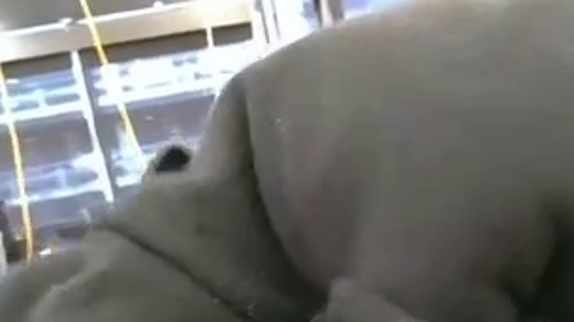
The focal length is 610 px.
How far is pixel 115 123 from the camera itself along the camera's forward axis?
4.165 m

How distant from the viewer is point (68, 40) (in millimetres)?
4200

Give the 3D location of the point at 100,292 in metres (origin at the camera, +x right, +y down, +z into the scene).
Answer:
(-0.033, 0.024, 0.111)

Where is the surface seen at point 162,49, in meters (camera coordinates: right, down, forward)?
(-0.791, -0.707, 4.212)

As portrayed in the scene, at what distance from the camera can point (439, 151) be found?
9.0cm

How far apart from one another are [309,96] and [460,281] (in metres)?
0.043

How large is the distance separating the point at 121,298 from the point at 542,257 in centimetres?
7.1

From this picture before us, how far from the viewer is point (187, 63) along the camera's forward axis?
4201 mm

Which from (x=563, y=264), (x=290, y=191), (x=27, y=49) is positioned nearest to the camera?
(x=563, y=264)

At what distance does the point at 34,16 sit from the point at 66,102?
58.0 cm

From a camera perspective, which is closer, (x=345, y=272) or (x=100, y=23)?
(x=345, y=272)

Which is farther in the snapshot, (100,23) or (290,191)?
(100,23)

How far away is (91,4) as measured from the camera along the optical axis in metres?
4.212

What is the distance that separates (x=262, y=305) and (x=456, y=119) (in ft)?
0.153

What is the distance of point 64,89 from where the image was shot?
13.680 ft

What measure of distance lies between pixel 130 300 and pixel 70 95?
429.6 centimetres

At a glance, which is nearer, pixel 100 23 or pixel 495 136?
pixel 495 136

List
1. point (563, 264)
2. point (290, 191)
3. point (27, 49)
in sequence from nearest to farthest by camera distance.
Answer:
point (563, 264) < point (290, 191) < point (27, 49)

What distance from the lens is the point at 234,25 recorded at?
4221 mm

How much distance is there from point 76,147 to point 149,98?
563 millimetres

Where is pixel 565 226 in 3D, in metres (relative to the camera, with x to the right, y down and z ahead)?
(0.041, 0.009, 0.085)

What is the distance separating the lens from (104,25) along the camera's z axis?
13.789 feet

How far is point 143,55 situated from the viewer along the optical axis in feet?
13.822
